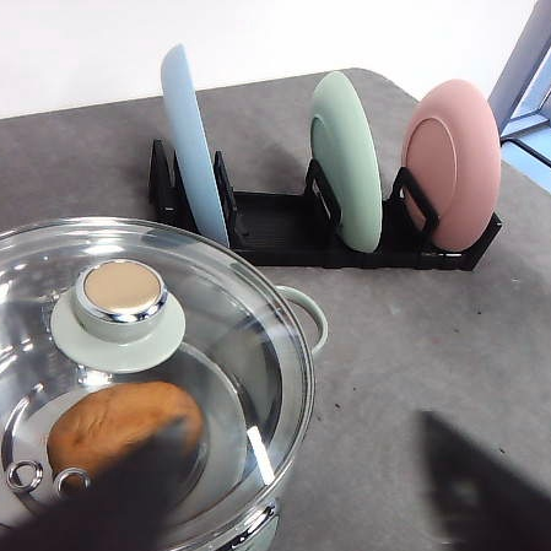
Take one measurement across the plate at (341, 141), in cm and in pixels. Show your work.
Real size: about 19.1 cm
Opposite edges: (325, 77), (368, 251)
Size in the image = sqrt((368 - 325)^2 + (251 - 77)^2) = 179 px
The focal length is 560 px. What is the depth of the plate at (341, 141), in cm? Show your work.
Distance = focal length * real size / size in the image = 560 * 19.1 / 179 = 59.8 cm
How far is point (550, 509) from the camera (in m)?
0.13
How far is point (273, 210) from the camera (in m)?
0.71
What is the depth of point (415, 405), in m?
0.55
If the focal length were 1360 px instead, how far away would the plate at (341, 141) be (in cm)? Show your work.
Distance = focal length * real size / size in the image = 1360 * 19.1 / 179 = 145.1 cm
